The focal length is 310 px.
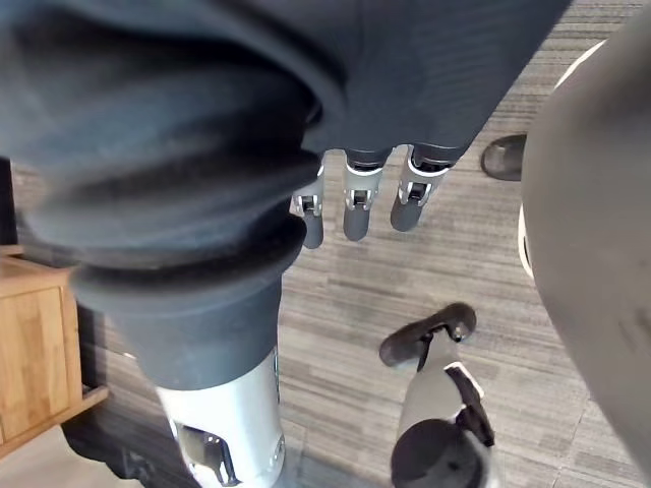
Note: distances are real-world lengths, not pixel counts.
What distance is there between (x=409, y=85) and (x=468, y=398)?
33.7cm

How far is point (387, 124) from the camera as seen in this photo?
0.258 ft

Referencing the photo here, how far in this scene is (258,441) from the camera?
7.8cm

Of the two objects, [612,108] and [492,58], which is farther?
[612,108]

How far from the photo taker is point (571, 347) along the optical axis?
0.154 metres

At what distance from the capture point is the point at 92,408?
953 millimetres

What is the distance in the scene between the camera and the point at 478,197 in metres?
0.533

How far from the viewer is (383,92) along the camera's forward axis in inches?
2.70

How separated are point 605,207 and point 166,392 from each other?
171 mm

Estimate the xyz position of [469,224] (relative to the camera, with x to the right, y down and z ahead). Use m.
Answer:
(0.270, -0.057, 0.545)

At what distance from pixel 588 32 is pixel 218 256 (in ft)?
2.201

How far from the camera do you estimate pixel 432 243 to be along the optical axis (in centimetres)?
57.0

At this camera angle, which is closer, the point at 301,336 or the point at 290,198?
the point at 290,198

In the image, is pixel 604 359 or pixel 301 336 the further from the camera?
pixel 301 336

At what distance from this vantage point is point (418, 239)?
576mm

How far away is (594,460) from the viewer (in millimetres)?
551

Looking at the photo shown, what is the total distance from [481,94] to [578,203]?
0.100 metres

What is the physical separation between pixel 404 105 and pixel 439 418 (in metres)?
0.303

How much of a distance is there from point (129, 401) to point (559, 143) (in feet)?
3.636

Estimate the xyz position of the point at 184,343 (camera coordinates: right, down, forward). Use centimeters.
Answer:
(-2.7, 1.8, 6.3)

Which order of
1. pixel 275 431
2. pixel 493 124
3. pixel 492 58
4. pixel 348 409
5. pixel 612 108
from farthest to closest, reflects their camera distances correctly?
pixel 348 409
pixel 493 124
pixel 612 108
pixel 275 431
pixel 492 58

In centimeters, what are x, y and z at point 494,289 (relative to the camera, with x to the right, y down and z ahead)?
(32.0, 6.0, 55.2)

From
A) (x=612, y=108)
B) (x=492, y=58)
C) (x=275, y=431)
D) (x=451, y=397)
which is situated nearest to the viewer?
(x=492, y=58)
